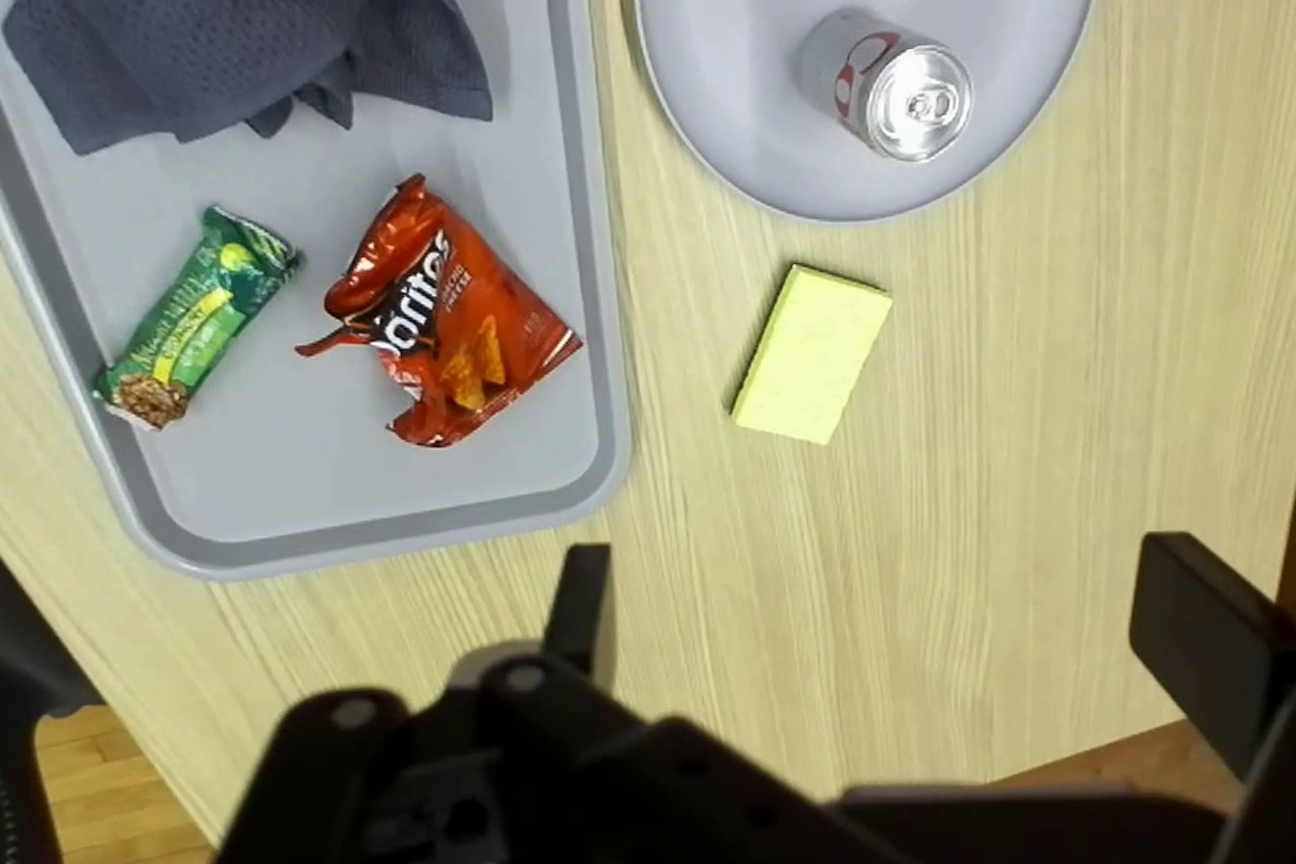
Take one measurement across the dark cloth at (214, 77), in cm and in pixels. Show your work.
True size ~ 21.2 cm
Edge pixels: (29, 77), (487, 77)
Apparent size = 487 - 29 = 458 px
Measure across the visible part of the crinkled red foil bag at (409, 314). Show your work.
True size ~ 11.8 cm
Edge pixels: (354, 257), (501, 409)
Apparent size = sqrt((501 - 354)**2 + (409 - 257)**2) = 211 px
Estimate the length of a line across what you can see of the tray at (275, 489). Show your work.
True size ~ 30.3 cm
Edge pixels: (23, 294), (609, 236)
Apparent size = sqrt((609 - 23)**2 + (294 - 236)**2) = 589 px
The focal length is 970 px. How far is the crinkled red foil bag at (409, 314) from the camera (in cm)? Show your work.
Distance from the camera = focal length * true size / apparent size = 970 * 11.8 / 211 = 54.2 cm
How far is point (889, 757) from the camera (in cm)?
86.3
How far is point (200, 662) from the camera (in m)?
0.650
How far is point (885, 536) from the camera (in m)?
0.733
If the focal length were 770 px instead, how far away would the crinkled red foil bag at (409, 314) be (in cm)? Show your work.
Distance from the camera = focal length * true size / apparent size = 770 * 11.8 / 211 = 43.1 cm
